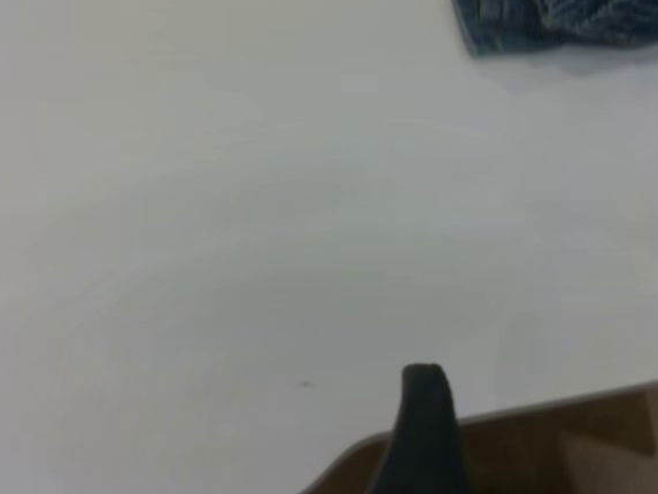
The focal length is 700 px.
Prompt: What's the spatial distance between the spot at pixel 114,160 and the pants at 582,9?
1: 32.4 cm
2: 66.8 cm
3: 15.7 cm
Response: 1: 32.4 cm

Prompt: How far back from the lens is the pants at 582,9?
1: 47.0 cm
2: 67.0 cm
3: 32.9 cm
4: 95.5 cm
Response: 1: 47.0 cm

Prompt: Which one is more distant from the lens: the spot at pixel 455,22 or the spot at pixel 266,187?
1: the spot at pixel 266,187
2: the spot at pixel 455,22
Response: 2: the spot at pixel 455,22

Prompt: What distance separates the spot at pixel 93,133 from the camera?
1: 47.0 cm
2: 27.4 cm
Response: 1: 47.0 cm

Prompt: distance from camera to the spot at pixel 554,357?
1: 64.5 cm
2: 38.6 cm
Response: 2: 38.6 cm

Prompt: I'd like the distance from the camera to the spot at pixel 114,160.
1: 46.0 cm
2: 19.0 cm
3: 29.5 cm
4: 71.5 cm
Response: 1: 46.0 cm

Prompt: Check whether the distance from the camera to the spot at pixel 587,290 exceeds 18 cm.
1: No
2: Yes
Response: 2: Yes

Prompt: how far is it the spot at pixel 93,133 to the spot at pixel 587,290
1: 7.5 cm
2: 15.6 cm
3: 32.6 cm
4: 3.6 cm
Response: 3: 32.6 cm

